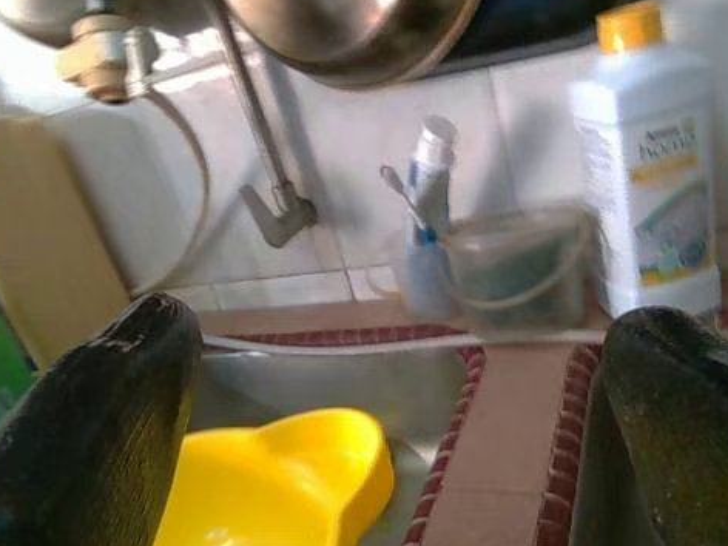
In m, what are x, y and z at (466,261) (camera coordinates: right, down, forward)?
(0.080, -0.009, 0.488)

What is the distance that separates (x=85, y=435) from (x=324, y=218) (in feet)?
1.980

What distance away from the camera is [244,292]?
75.1cm

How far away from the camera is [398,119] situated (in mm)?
584

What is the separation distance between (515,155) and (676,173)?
0.152 meters

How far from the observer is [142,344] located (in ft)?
0.262

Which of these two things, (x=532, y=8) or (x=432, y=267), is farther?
(x=432, y=267)

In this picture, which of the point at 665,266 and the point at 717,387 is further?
the point at 665,266

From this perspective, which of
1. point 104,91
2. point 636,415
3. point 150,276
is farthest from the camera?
point 150,276

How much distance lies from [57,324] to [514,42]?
557 millimetres

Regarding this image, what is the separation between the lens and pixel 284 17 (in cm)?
51.8

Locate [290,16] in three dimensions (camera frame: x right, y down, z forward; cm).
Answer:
(-6.0, -21.1, 51.4)

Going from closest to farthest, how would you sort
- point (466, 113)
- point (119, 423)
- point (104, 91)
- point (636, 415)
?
point (119, 423)
point (636, 415)
point (104, 91)
point (466, 113)

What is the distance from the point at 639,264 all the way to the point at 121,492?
453mm

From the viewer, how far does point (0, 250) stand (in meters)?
0.644

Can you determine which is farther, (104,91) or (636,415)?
(104,91)

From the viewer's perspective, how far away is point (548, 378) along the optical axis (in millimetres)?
465

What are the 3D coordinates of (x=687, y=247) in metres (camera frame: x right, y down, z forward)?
(0.236, -0.018, 0.455)

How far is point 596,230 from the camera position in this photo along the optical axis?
0.483m

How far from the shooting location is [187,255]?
0.750 m

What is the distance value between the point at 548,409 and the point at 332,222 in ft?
1.043

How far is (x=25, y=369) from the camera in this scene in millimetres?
615

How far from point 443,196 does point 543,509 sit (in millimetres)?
279
